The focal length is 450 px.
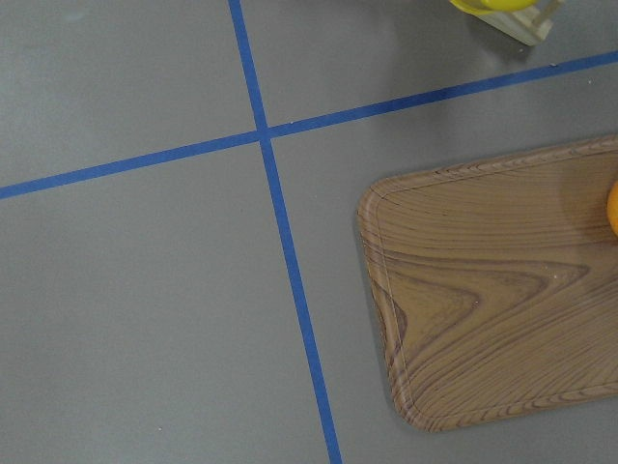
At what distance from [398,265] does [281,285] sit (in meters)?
0.10

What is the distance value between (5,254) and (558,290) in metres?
0.48

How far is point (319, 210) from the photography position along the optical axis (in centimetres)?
39.4

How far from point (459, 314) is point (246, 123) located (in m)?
0.25

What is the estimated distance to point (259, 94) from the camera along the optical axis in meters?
0.40

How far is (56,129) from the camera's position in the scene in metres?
0.40

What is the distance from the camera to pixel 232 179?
1.294 ft

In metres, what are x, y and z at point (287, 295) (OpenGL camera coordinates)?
(-0.019, -0.054, -0.392)

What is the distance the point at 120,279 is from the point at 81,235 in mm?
52

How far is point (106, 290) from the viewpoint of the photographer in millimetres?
392

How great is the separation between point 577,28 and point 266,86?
28.4 cm

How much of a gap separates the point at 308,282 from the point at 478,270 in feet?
0.47

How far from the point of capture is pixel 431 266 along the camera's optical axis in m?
0.38

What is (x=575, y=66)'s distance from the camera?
0.40 meters

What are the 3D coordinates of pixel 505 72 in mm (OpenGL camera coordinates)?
(174, 143, -397)

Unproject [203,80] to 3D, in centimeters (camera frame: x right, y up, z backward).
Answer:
(-9.4, 13.6, -39.7)

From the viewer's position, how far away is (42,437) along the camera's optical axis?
38.8 centimetres

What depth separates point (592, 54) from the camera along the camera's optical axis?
39.8cm
